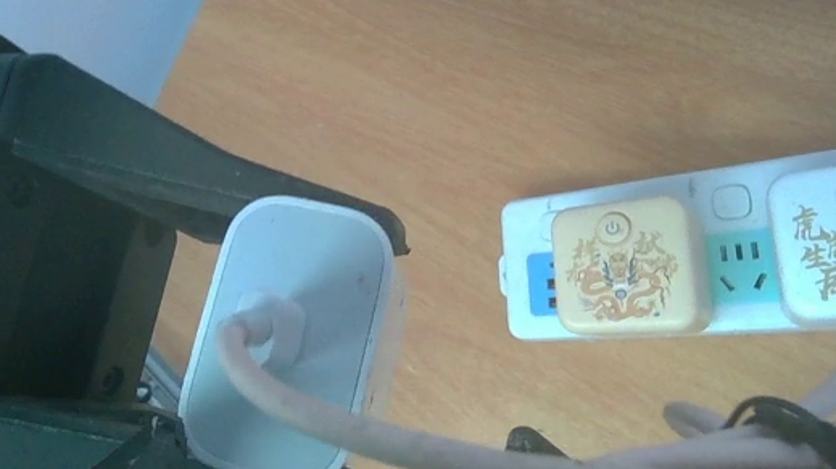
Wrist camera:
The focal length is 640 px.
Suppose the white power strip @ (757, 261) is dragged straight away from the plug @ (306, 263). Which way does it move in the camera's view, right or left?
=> right
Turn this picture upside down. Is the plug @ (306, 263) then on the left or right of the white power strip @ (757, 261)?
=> right
